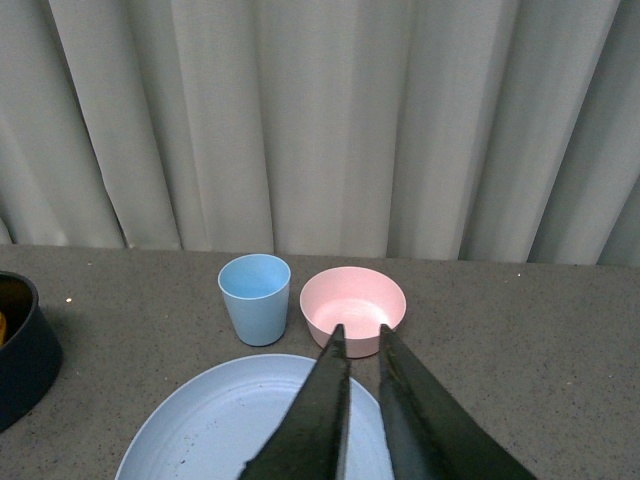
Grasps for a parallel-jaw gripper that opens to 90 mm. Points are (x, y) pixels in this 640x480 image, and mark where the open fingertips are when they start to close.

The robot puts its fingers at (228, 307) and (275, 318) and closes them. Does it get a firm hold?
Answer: No

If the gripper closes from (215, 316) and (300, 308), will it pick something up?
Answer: Yes

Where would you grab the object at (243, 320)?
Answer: [[219, 319], [298, 307]]

